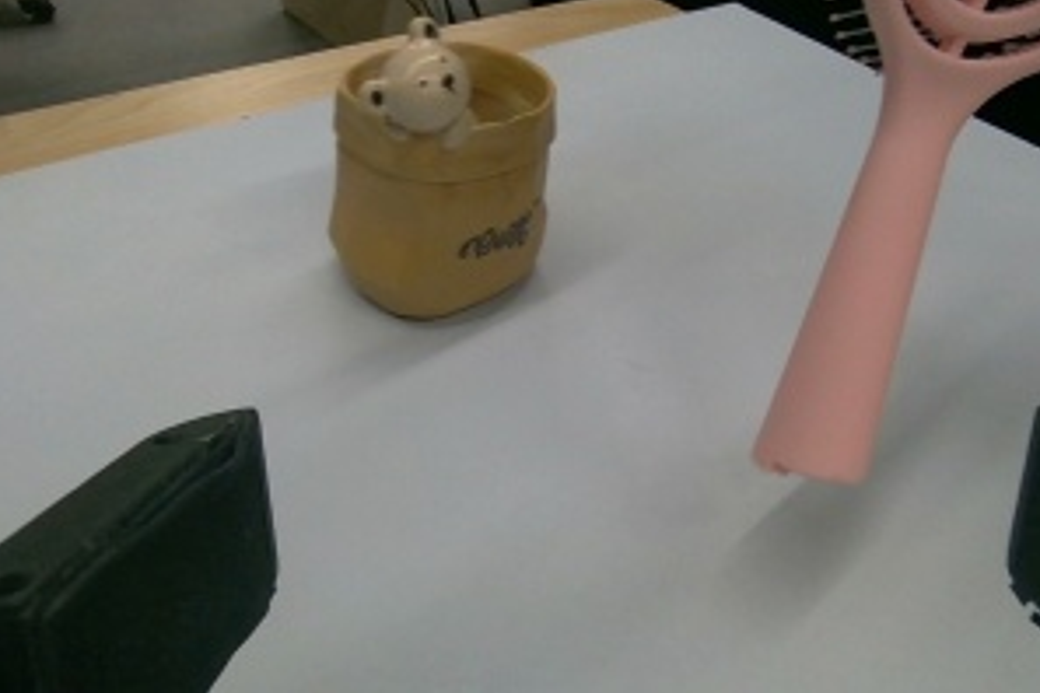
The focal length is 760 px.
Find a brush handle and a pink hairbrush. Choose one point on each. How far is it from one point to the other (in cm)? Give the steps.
Brush handle: pixel (814, 442), depth ≈ 19.7 cm
Pink hairbrush: pixel (975, 29), depth ≈ 17.3 cm
Gap in the image plane ≈ 10.1 cm
Depth gap = 19.7 - 17.3 = 2.4 cm
Total distance = sqrt(gap in the image plane^2 + depth gap^2) = sqrt(10.1^2 + 2.4^2) = 10.4 cm
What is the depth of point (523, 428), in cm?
26.3
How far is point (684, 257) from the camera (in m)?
0.346
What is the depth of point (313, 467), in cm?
24.1
